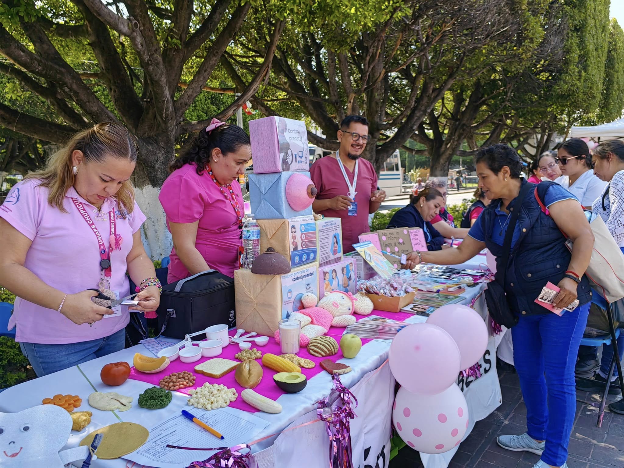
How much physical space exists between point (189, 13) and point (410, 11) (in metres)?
3.04

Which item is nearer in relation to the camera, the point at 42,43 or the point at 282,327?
the point at 282,327

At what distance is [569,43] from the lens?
917cm

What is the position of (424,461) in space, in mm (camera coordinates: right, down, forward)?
(588, 1186, 2133)

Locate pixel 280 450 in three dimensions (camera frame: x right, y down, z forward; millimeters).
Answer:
(-99, 686, 1298)

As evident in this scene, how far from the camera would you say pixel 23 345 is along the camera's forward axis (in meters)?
1.70

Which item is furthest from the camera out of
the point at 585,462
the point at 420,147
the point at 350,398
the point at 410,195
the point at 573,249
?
the point at 420,147

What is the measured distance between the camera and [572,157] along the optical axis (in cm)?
409

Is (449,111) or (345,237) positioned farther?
(449,111)

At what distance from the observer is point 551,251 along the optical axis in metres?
2.31

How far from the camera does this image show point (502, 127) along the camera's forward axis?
44.1ft

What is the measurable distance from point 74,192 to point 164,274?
4.46 feet

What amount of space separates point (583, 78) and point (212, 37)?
840 cm

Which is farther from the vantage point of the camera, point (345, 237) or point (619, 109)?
point (619, 109)

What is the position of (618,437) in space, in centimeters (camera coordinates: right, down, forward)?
(224, 148, 299)

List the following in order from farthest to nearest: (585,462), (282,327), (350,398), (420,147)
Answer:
(420,147) → (585,462) → (282,327) → (350,398)

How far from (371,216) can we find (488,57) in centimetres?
415

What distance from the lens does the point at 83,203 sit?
67.0 inches

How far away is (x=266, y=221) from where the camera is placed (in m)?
2.18

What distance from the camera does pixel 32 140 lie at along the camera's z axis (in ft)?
50.1

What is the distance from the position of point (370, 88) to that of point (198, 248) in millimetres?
5921

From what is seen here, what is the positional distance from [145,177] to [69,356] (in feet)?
13.9

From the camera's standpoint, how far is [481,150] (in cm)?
250
